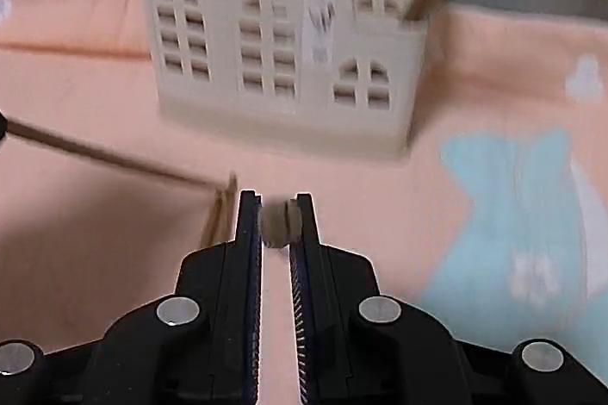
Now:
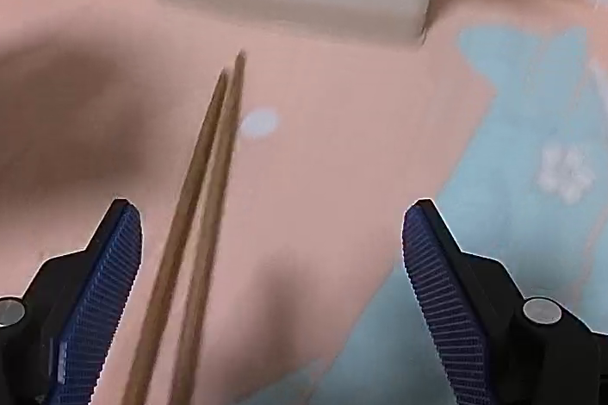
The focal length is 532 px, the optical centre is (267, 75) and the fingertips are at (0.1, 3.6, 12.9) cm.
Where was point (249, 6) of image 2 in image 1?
[242, 127]
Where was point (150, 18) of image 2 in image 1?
[151, 134]
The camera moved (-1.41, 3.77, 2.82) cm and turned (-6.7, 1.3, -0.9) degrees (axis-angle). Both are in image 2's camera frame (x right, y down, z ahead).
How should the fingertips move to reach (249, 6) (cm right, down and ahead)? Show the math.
In image 1: (242, 127)
Lens distortion: small
Without the rotation = (242, 127) rotated by (6.7, -1.3, 0.9) degrees = (230, 64)
Disparity in y = 64 - 6 = 58 px
Pixels from centre = 64 - 75 = -11 px
Depth = (focal length * move down - pixels from centre * move ahead) / disparity = (532 * 3.77 - (-11) * 2.82) / 58 = (2005.64 - (-31.02)) / 58 = 2036.66 / 58 = 35.1 cm
Right of the camera = (x - centre x) * depth / focal length = (249 - 267) * 35.1 / 532 = -1.2 cm
Down from the camera = (y - centre y) * depth / focal length = (6 - 75) * 35.1 / 532 = -4.6 cm
From the fingertips = (right, down, depth) - fingertips = (-1.2, -4.6, 35.1) - (0.1, 3.6, 12.9) = (-1.3, -8.2, 22.2) cm
Would the fingertips close on that exact spot? no
